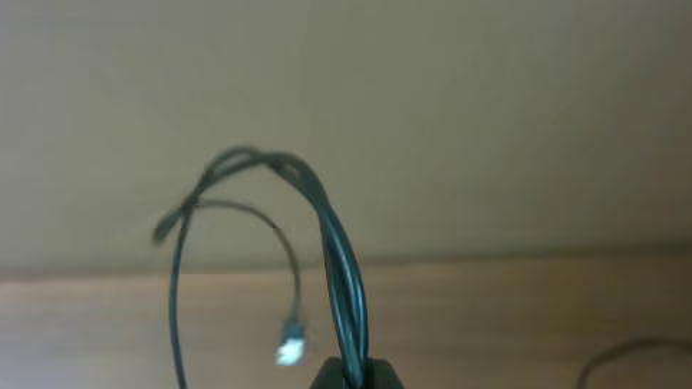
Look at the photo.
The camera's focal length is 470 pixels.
Query: Camera-wise, point (208, 102) or point (279, 350), which is closer?
Result: point (208, 102)
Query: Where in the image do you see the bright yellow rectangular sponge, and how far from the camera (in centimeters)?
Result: not found
Query: Distance from camera to the table at (50, 371): does it exceed 100cm? Reply YES or NO.
Result: NO
Query: Check whether the camera can see a bright plug. Reply YES or NO.
Result: YES
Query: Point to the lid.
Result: not found
Query: Given 50cm, is point (543, 83) nearer the camera than that? Reply YES or NO.
Result: YES
